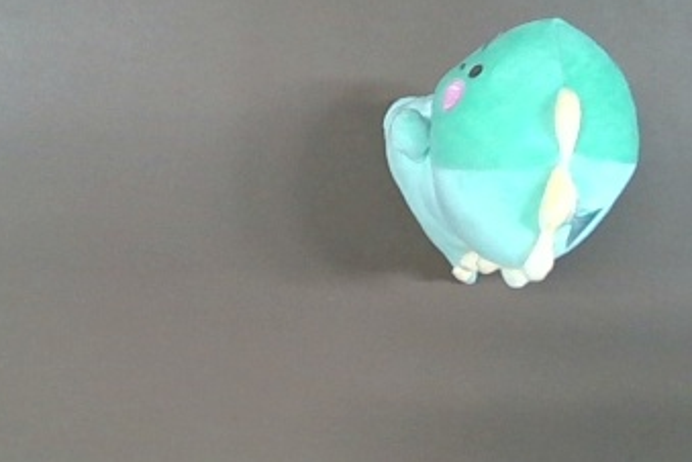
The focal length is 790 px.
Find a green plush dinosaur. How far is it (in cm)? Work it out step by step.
Position in the image: (511, 160)
Edges: (464, 60), (581, 243)
Apparent span = √((581 - 464)² + (243 - 60)²) = 217 px
Real span ≈ 11.2 cm
Distance from the camera = focal length · real span / apparent span = 790 · 11.2 / 217 = 40.8 cm
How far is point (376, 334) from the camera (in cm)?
57.5
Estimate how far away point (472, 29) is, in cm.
54.6
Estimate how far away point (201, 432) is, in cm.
59.0
